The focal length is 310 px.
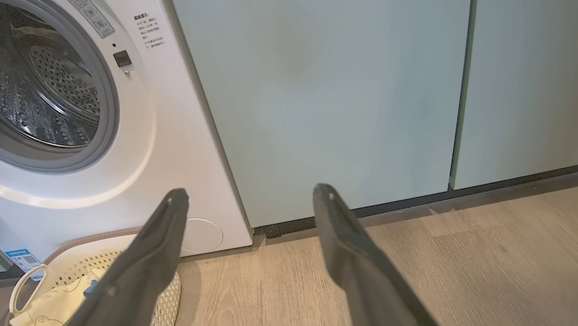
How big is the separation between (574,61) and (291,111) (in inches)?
18.71

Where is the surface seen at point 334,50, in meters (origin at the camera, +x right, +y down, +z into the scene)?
(0.068, -0.169, 0.470)

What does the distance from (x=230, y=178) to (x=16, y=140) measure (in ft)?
1.426

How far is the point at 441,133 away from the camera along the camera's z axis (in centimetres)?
58.5

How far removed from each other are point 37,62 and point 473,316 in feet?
3.336

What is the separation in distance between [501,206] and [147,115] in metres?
0.765

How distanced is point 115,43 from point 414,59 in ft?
1.520

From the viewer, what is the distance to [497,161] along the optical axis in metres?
0.640

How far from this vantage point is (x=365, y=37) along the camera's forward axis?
1.528ft

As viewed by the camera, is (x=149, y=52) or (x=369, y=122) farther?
(x=369, y=122)

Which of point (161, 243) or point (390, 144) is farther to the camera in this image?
point (390, 144)

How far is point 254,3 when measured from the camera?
0.417 metres

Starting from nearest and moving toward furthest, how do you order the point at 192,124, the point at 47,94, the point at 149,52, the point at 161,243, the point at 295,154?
the point at 161,243, the point at 149,52, the point at 192,124, the point at 295,154, the point at 47,94

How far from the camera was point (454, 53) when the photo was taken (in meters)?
0.502

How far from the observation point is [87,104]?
2.435 ft

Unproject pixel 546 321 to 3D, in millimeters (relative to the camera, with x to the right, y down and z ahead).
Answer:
(404, 249, 515)

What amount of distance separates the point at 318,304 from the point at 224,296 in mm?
191

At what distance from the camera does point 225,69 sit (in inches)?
18.19

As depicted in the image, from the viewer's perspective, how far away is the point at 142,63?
1.481 ft

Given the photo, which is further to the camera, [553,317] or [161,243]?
[553,317]

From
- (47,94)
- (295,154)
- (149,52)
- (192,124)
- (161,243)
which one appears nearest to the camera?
(161,243)

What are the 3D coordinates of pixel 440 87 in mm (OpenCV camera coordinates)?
(248, -124, 532)

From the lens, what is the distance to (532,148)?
63.3cm
